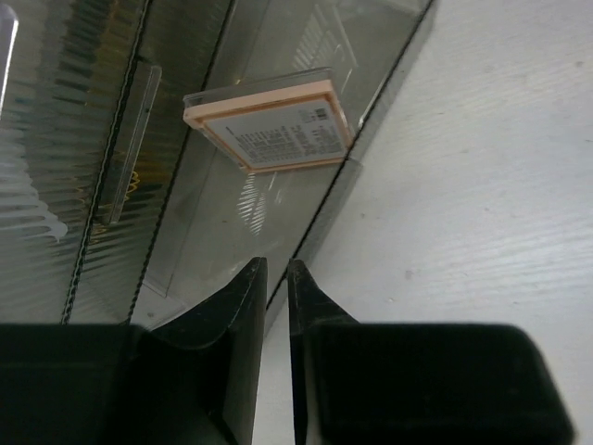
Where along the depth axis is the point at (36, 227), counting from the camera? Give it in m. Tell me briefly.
The camera is separated from the point at (36, 227) by 0.138m.
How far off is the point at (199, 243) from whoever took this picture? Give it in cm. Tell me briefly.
Relative to the camera, the point at (199, 243) sits at a depth of 26.5cm.
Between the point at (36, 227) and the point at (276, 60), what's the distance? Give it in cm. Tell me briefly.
Going straight from the point at (36, 227) to the point at (276, 60) covers 16.3cm.
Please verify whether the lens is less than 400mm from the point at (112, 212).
yes
